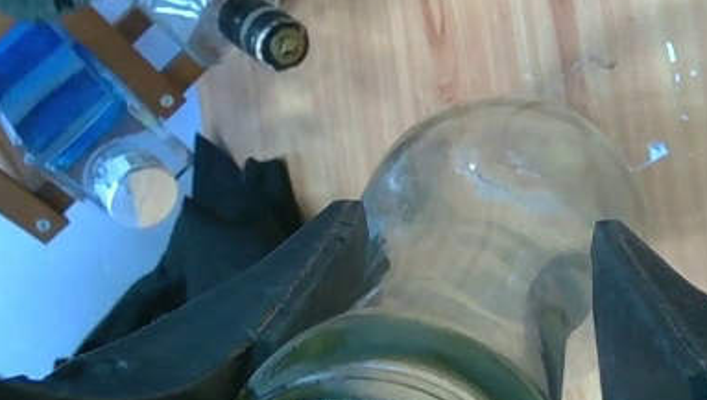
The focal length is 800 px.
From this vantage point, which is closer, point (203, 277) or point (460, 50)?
point (460, 50)

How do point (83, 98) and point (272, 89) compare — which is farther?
point (272, 89)

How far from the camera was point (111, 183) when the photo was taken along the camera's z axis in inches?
15.86

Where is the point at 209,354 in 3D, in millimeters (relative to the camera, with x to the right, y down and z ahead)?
(-14, 15, 84)

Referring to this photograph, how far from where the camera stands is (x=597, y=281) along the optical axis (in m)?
0.129

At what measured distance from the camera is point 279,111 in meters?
0.589

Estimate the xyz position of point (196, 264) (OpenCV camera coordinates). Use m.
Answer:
(-0.098, 0.040, 0.541)

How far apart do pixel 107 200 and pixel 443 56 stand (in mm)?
181

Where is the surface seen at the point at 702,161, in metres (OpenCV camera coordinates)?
(0.136, -0.014, 0.294)

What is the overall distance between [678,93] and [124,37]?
0.334 m

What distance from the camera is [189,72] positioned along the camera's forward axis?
538 millimetres

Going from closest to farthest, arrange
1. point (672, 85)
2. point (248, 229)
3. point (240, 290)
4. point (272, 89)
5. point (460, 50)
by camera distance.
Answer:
point (240, 290) < point (672, 85) < point (460, 50) < point (248, 229) < point (272, 89)

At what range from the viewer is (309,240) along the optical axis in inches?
4.97

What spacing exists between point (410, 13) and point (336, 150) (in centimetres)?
12.3

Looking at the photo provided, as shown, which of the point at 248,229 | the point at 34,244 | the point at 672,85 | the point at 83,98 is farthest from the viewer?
the point at 34,244

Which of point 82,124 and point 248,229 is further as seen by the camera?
point 248,229

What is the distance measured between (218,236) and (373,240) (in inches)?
15.63

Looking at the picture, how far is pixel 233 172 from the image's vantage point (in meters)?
0.661

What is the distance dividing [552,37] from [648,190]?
8.4cm

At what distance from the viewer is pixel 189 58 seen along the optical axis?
0.532 m

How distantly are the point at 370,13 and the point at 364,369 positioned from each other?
0.405 metres

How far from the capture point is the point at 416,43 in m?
0.440

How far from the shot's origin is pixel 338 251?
0.404 ft
